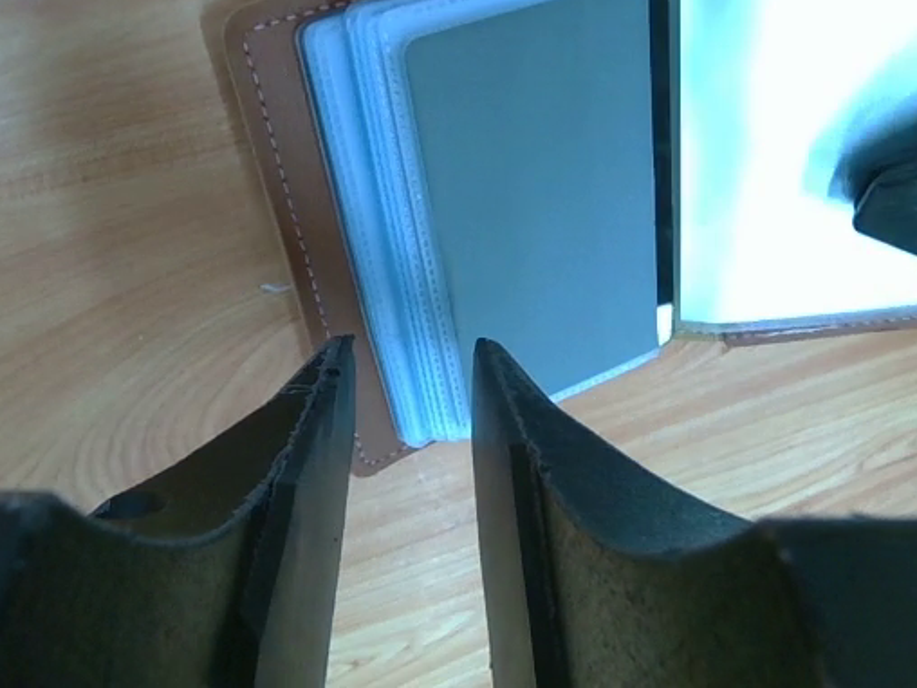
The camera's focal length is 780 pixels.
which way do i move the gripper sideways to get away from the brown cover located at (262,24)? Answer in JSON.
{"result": "right"}
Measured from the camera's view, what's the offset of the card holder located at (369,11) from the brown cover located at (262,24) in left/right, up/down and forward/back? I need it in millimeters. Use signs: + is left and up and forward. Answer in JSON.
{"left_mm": -19, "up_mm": 1, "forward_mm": -5}
